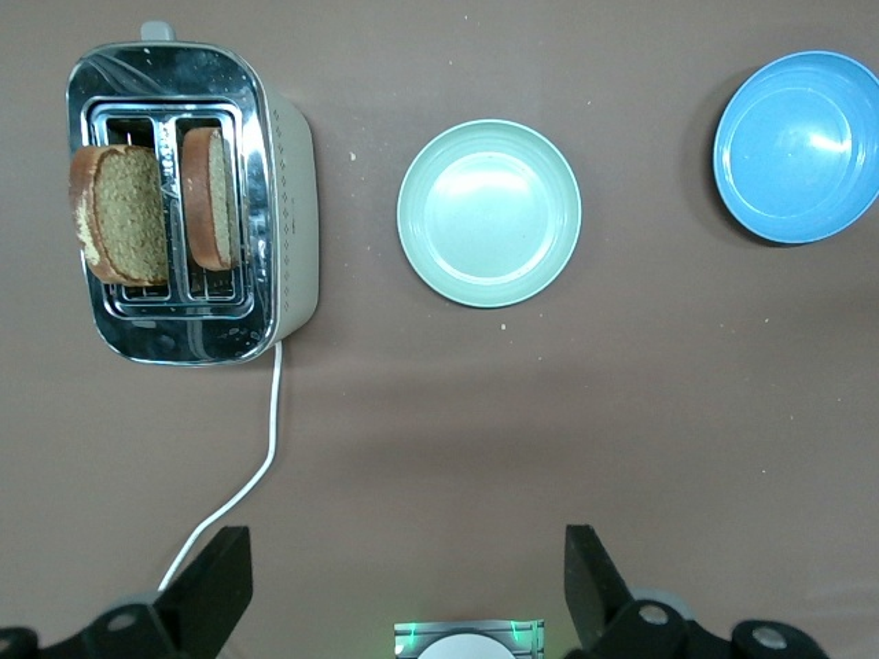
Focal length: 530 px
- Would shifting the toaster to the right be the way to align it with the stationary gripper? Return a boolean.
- True
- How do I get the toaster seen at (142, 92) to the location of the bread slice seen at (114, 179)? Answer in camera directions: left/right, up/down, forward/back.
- Left: 1.3 cm, down: 6.8 cm, back: 1.1 cm.
